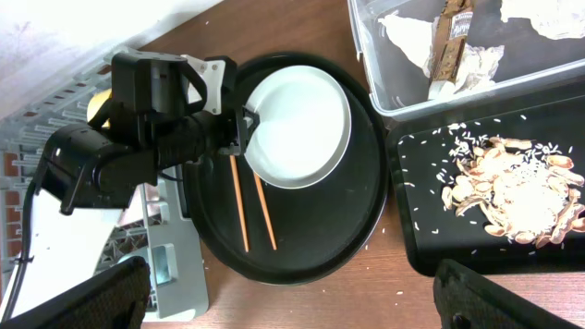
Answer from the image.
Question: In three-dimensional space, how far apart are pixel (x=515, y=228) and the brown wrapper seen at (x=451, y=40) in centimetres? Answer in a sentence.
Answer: That's roughly 23.0 cm.

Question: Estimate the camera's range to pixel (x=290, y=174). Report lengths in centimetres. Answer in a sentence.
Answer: I'd estimate 46.7 cm.

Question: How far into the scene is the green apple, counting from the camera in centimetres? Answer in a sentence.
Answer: This image doesn't seem to have a green apple in it.

